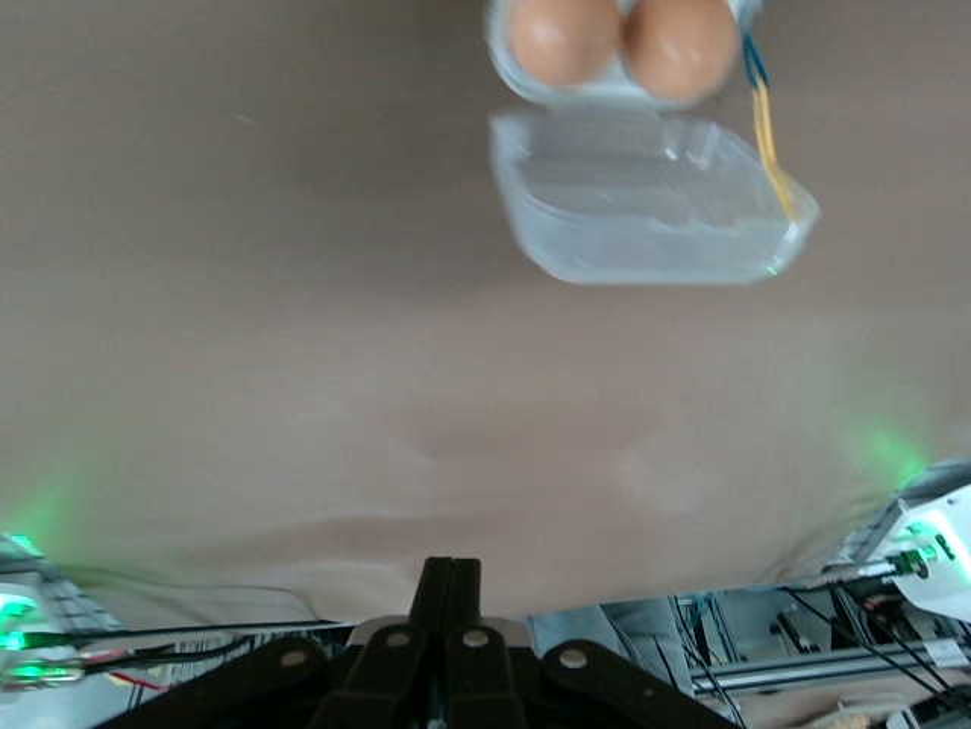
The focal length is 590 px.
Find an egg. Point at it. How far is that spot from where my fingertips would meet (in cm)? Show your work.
Where the fingertips would meet: pixel (453, 593), depth: about 16.4 cm
Egg: pixel (565, 41), depth: about 21.4 cm
Ahead = object depth - fingertip depth = 21.4 - 16.4 = 5.0 cm
Right of the fingertips: about 3.8 cm
Down from the fingertips: about -18.3 cm
Distance = sqrt(ahead^2 + right^2 + down^2) = sqrt(5.0^2 + 3.8^2 + (-18.3)^2) = 19.3 cm
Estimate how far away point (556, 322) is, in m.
0.39
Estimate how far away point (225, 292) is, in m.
0.33
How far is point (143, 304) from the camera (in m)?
0.33
